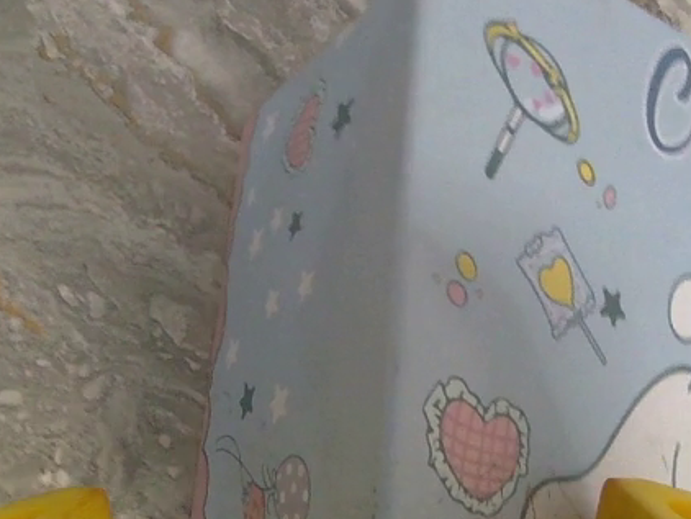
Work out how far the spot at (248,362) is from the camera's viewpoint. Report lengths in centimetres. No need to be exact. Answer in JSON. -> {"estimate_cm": 12}
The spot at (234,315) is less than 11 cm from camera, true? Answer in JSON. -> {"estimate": false}
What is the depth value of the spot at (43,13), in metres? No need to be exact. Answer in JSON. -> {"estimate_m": 0.14}
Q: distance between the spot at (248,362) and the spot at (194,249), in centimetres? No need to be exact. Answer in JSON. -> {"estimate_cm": 3}
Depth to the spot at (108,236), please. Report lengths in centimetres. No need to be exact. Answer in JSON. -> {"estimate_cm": 14}
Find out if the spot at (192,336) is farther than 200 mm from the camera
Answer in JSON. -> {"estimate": false}
